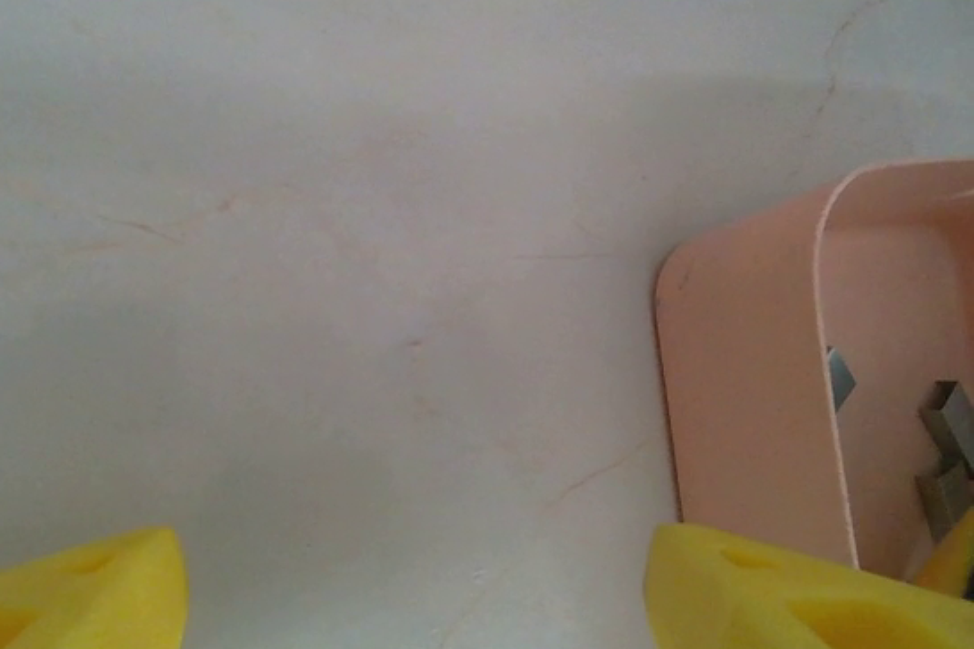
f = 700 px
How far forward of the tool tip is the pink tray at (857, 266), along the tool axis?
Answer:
10.2cm.
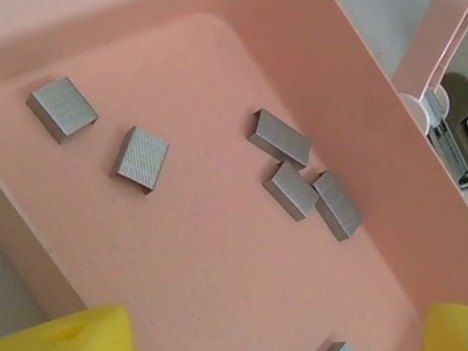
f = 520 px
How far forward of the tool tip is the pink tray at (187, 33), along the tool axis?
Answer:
12.2cm.
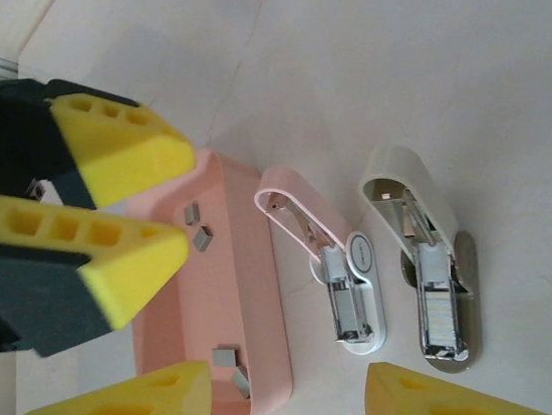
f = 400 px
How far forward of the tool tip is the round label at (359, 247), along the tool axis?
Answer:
11.8cm.
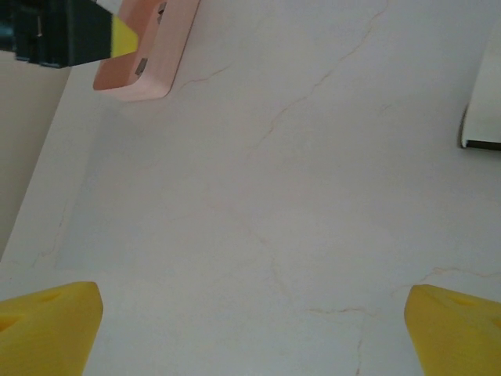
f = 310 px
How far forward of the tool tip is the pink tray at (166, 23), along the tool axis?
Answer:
35.3cm.
